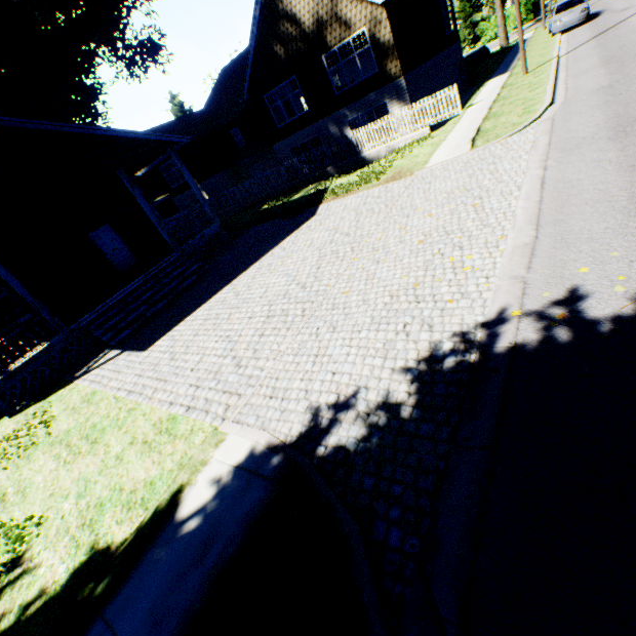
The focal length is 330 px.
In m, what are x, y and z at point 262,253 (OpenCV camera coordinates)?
(-1.98, -2.27, 11.56)

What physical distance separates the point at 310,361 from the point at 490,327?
2.60 metres

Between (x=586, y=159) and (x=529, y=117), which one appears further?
(x=529, y=117)

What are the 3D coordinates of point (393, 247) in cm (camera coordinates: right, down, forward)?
(165, -154, 717)

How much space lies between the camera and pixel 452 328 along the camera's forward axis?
4406 millimetres

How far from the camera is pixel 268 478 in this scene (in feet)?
12.2

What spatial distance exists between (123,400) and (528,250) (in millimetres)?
8288

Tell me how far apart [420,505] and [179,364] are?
6025 millimetres

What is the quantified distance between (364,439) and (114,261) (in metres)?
17.0

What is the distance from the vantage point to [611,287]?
3.82 metres

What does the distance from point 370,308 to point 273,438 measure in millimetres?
2673

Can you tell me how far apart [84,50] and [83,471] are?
118 feet

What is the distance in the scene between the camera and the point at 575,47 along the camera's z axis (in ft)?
53.2

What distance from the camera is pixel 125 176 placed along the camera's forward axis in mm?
11970

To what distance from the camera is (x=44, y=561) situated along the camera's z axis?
14.4ft

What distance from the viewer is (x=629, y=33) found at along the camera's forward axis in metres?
13.6

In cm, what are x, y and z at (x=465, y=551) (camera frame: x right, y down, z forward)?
(111, 176, 251)

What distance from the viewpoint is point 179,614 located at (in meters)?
2.97

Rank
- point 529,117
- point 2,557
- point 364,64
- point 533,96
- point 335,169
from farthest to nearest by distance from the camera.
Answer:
point 364,64 > point 335,169 > point 533,96 > point 529,117 > point 2,557

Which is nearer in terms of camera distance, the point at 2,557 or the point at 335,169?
the point at 2,557

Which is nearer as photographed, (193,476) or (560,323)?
(560,323)

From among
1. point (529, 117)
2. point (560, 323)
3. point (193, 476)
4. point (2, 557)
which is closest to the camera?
point (560, 323)

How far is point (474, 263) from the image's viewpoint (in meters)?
5.36
